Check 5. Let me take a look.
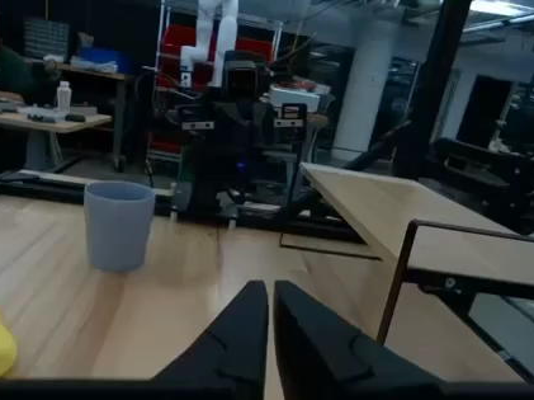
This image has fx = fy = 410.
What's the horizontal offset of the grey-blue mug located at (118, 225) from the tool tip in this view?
left 0.158 meters

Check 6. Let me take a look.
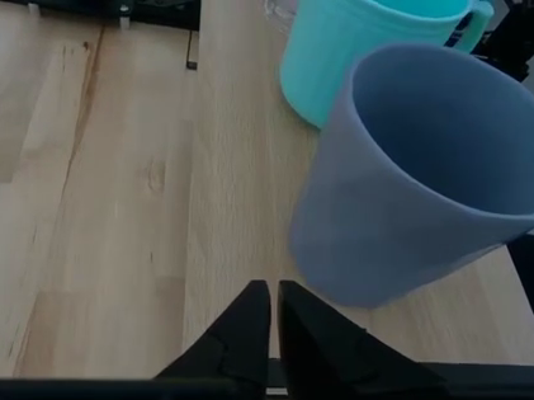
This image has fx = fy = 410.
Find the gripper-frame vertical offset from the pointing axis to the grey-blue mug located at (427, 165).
up 0.019 meters

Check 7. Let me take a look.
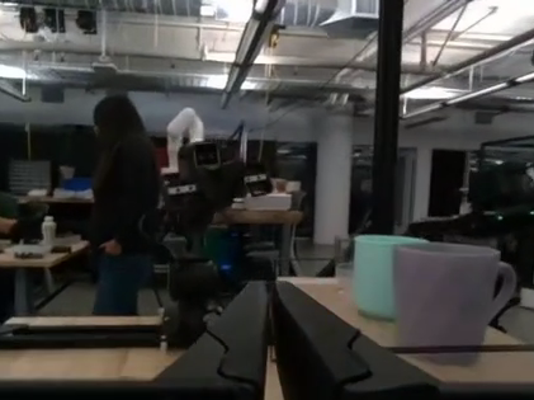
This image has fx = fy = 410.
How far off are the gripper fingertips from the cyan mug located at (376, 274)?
approximately 0.397 meters

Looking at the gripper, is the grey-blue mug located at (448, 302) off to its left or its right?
right

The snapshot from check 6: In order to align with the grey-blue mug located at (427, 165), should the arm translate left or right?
right

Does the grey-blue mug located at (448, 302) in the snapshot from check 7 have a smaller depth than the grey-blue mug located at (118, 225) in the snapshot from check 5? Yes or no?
yes

